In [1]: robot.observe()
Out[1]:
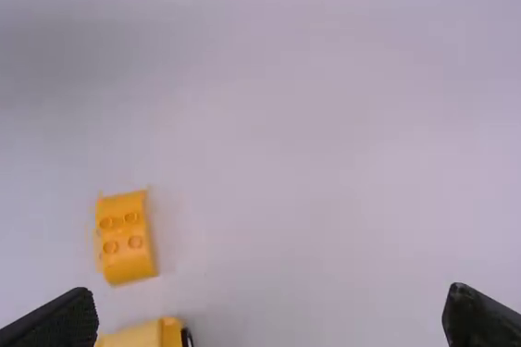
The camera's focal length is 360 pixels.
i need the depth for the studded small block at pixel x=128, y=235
24.0 cm
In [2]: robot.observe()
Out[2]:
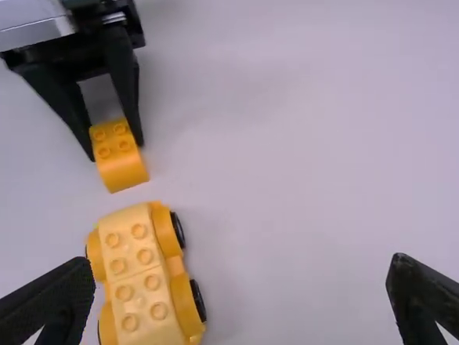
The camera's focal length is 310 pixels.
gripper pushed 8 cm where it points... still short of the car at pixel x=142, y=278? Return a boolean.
False
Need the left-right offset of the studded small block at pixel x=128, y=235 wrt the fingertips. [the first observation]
9.3 cm to the left
